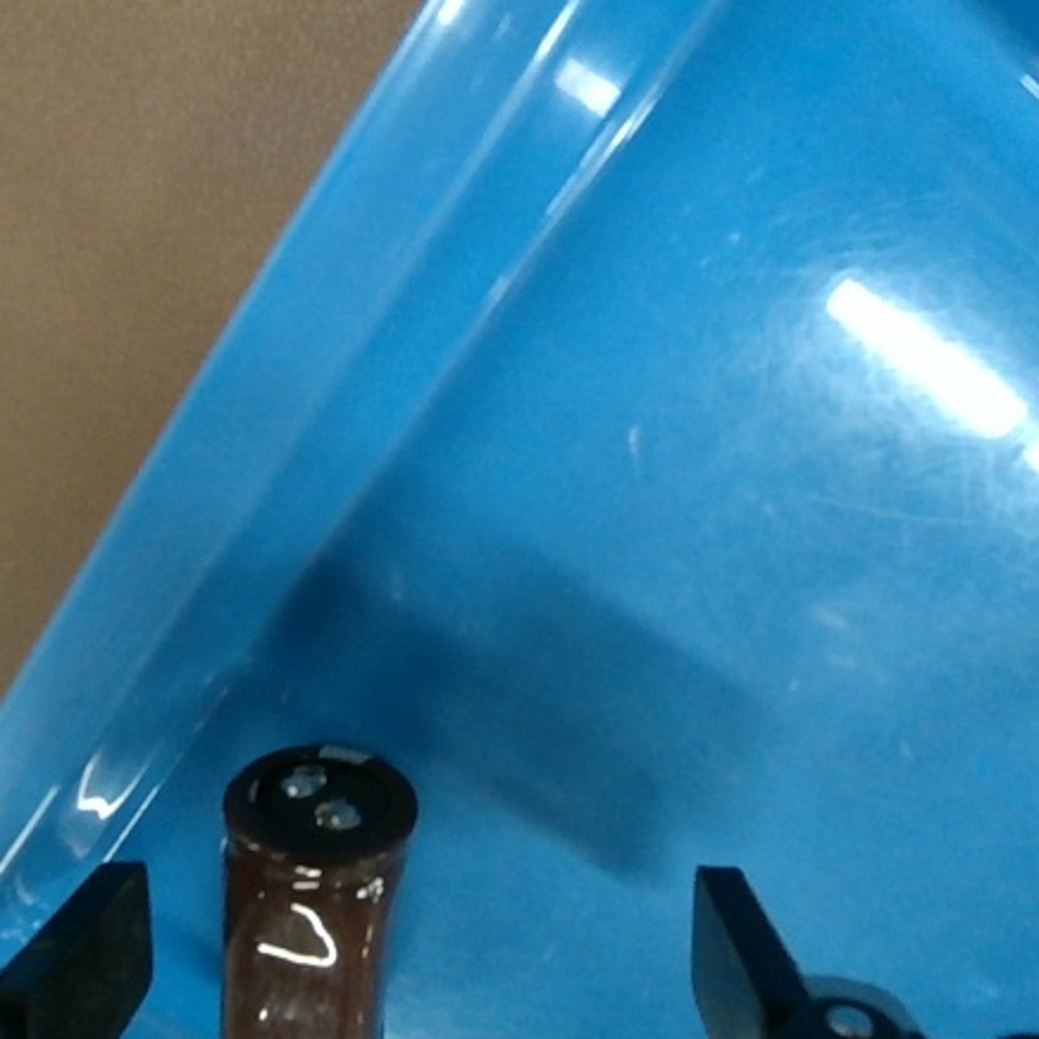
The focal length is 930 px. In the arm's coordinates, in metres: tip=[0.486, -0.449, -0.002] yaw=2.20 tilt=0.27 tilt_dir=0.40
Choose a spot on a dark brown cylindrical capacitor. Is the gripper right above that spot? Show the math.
Dark brown cylindrical capacitor: at (320, 818)
Where the gripper would land: (422, 909)
Gap right in the image ≈ -0.012 m
Gap up in the image ≈ 0.033 m
Image right, in the arm's axes = (cos(yaw), sin(yaw)) = (cos(2.20), sin(2.20)) = (-0.589, 0.808)
Image up, in the arm's axes = (-sin(yaw), cos(yaw)) = (-0.808, -0.589)
Move = gap right × image right + gap up × image up = -0.012 × (-0.589, 0.808) + 0.033 × (-0.808, -0.589) = (-0.020, -0.029) m
Goal = tip + move = (0.486, -0.449) + (-0.020, -0.029) = (0.466, -0.478) m
Distance to move = √((-0.020)² + (-0.029)²) = 0.035 m
Lined up (within 0.02 m)? 0.035 ≥ 0.02, so no
